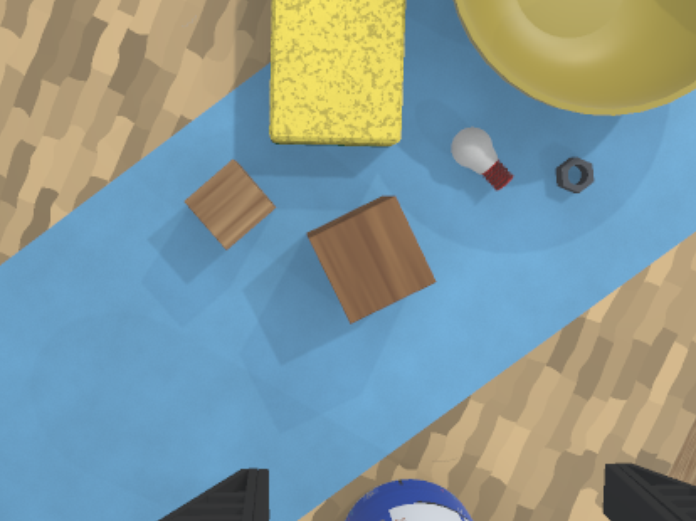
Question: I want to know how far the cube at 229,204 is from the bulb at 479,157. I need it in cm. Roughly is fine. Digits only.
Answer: 13

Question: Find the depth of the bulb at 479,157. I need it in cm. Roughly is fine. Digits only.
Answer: 34

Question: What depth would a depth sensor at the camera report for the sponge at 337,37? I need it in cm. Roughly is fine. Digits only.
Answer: 32

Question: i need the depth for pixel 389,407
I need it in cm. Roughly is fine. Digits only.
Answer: 37

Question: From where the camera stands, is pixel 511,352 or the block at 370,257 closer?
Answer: block at 370,257

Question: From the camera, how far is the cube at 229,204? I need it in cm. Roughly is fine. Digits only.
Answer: 32

